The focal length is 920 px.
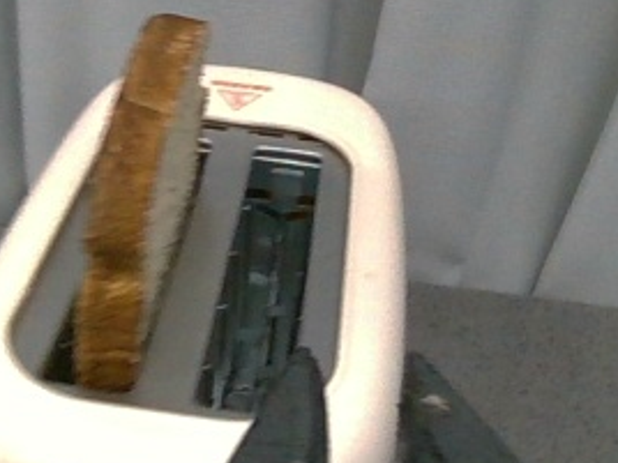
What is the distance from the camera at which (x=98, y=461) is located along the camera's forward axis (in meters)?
0.221

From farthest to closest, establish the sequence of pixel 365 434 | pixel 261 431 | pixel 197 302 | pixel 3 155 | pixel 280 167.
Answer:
pixel 3 155 → pixel 280 167 → pixel 197 302 → pixel 365 434 → pixel 261 431

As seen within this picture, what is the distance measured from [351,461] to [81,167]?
14.4 centimetres

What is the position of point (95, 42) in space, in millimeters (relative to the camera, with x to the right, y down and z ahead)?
(-115, -101, 487)

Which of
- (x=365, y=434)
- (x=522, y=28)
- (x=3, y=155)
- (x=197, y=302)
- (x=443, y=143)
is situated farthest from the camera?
(x=3, y=155)

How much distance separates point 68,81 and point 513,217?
0.263m

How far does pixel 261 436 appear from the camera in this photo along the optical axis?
0.083 m

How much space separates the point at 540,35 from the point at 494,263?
14.3 centimetres

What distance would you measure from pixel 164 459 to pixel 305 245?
0.116 meters

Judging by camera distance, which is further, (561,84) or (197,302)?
(561,84)

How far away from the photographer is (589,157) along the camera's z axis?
0.505 metres

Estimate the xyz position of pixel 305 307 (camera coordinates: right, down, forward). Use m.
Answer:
(-0.001, 0.022, 0.275)

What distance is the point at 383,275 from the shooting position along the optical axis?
0.290 meters

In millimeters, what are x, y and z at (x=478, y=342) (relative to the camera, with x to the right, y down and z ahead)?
(94, 61, 519)

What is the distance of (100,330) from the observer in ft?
0.763

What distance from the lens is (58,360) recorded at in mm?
255

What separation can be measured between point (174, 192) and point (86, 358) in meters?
0.051

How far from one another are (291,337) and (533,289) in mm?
312

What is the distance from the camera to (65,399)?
228 mm

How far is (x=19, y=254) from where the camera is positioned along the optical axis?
0.274 metres

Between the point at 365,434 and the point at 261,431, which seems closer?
the point at 261,431

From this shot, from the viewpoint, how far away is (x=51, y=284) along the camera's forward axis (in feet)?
0.881

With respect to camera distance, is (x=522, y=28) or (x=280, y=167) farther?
(x=522, y=28)
